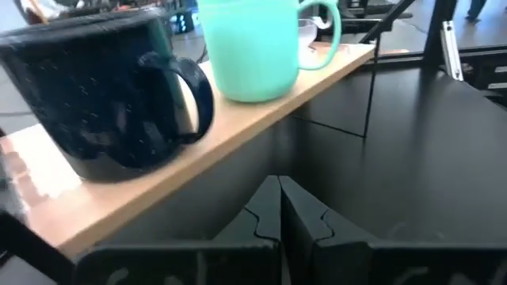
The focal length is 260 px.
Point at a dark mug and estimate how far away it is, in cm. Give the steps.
Position in the image: (104, 103)
Edge pixels: (42, 124), (168, 40)
Apparent span = √((168 − 42)² + (124 − 40)²) = 151 px
Actual span ≈ 8.2 cm
Distance from the camera = focal length × actual span / apparent span = 260 × 8.2 / 151 = 14.1 cm
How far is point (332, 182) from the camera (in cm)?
34.2
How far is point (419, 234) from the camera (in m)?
0.263
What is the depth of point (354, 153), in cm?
38.7
